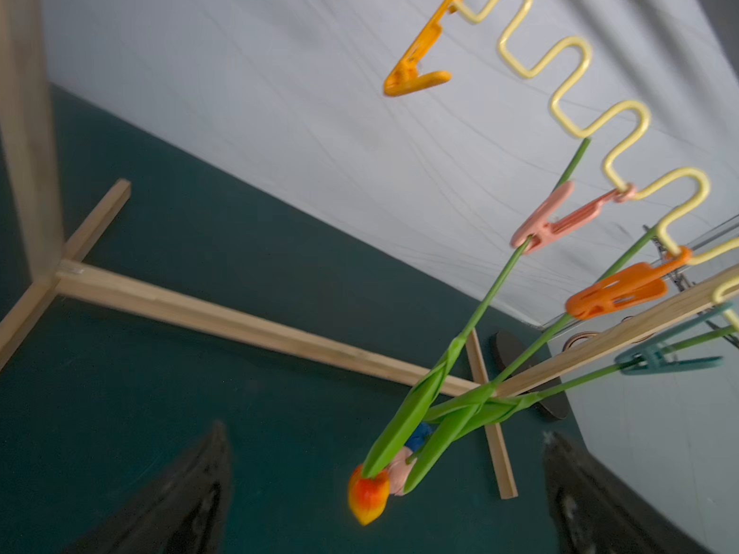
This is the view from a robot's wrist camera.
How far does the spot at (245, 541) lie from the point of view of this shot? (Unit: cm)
29.5 cm.
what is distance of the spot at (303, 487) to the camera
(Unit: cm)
Estimated at 34.1 cm.
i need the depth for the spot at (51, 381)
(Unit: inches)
11.2 in or so.
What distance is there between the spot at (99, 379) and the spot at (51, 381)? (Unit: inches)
About 1.2 in, straight-line.
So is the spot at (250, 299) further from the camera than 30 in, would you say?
No.
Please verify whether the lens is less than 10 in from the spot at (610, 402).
No.
